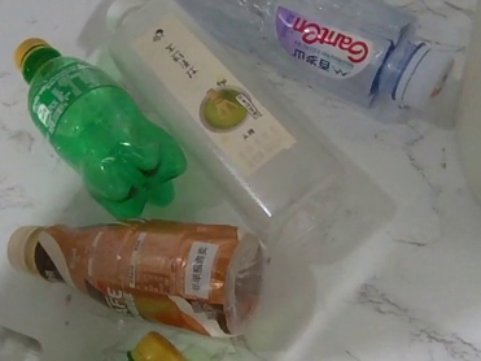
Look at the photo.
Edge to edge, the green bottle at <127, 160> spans 6 centimetres.
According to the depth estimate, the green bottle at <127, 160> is 30 centimetres from the camera.
